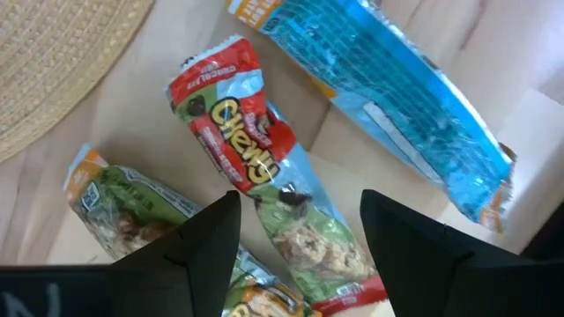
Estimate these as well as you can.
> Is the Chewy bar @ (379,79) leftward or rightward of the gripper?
right
